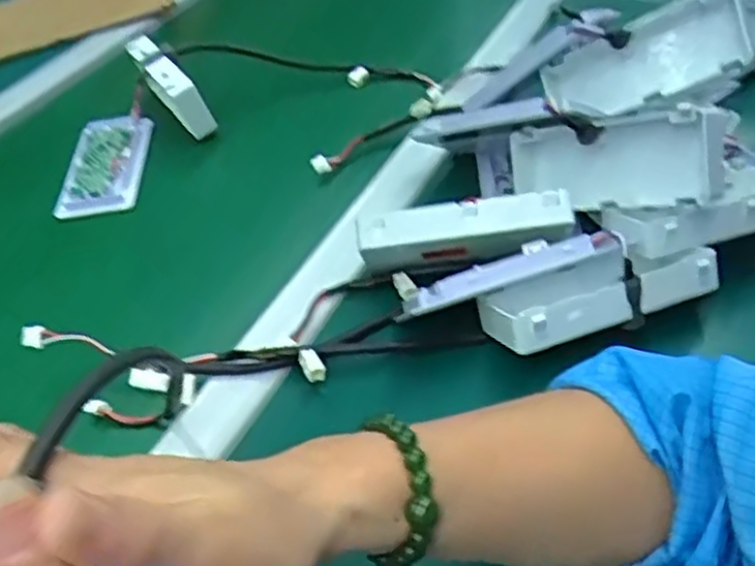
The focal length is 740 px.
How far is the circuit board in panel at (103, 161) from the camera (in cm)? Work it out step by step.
Opposite edges: (149, 119), (55, 218)
Physical span ≈ 12.2 cm
Span in pixels = √((149 - 55)² + (218 - 119)²) = 137 px
Distance from the camera = focal length × physical span / span in pixels = 740 × 12.2 / 137 = 65.9 cm
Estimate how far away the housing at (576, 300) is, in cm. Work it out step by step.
Opposite edges: (414, 317), (709, 247)
Physical span ≈ 17.8 cm
Span in pixels = √((709 - 414)² + (317 - 247)²) = 303 px
Distance from the camera = focal length × physical span / span in pixels = 740 × 17.8 / 303 = 43.5 cm
